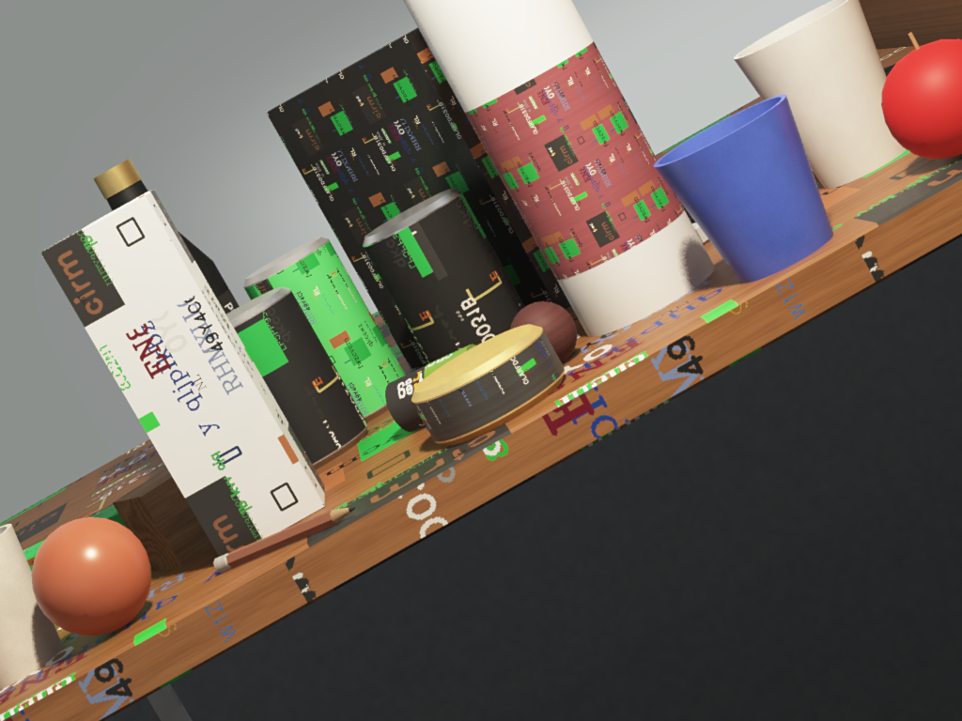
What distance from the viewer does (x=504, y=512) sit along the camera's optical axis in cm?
521.9

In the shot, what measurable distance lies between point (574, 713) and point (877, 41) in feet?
5.854

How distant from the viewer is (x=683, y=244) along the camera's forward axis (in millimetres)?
1310

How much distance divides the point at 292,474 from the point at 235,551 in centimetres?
5.8

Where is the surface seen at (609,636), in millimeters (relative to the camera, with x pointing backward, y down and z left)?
(-3893, 486, -226)

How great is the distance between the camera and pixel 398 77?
1475mm

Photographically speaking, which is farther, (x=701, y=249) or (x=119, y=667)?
(x=701, y=249)

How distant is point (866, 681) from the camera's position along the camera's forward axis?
10.108 ft

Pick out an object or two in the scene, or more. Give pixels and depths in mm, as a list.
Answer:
- pencil [280,539]: 1217 mm

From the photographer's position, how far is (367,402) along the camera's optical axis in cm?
147.5

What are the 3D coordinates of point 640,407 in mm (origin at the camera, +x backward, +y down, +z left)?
(-1202, 26, -87)

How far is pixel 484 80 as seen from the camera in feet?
4.222

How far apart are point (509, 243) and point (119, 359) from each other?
333 millimetres

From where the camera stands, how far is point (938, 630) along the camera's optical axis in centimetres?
311.8

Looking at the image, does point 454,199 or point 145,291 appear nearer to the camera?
point 145,291

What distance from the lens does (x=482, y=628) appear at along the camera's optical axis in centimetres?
437.0

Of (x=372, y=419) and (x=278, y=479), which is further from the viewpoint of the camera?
(x=372, y=419)

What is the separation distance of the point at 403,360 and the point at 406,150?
0.218 meters
